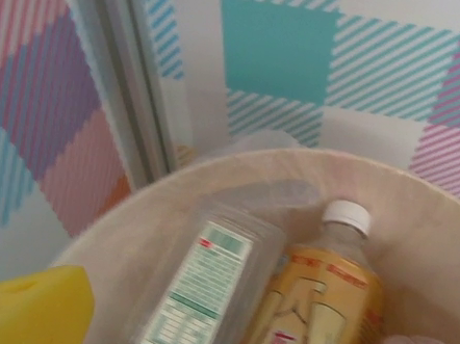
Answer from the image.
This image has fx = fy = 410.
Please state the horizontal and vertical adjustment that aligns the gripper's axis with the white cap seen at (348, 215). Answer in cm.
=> Right: 3.5 centimeters, then down: 8.8 centimeters.
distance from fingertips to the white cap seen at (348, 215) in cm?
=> About 16.9 centimeters.
